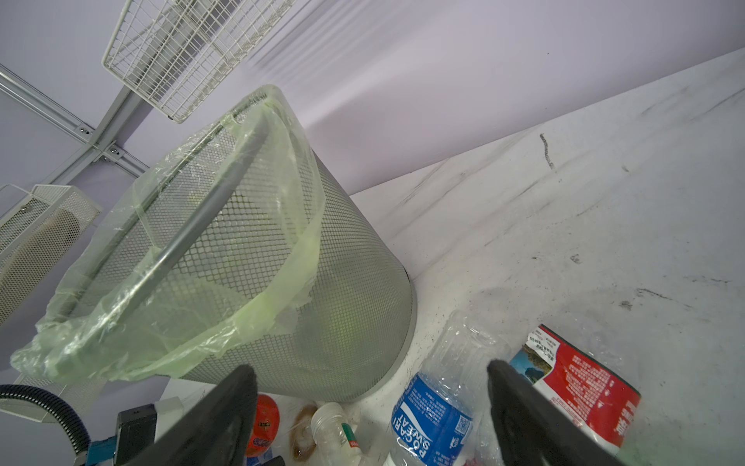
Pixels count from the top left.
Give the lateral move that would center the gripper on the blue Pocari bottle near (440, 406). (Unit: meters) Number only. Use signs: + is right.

+0.062

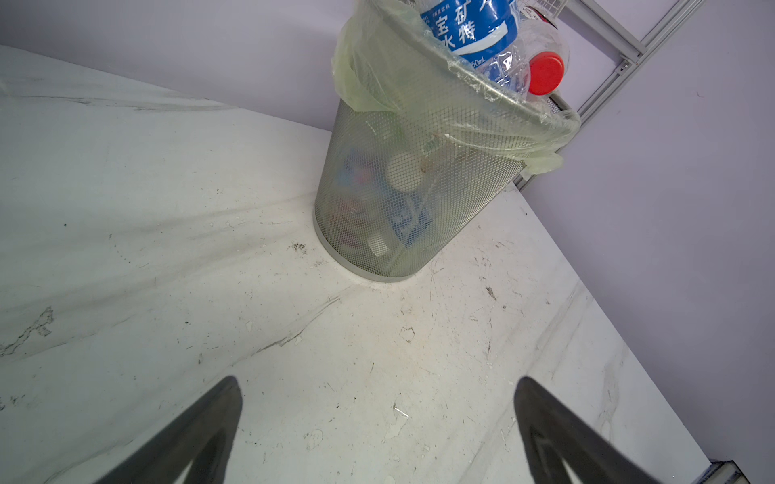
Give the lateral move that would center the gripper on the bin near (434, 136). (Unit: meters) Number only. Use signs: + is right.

+0.047

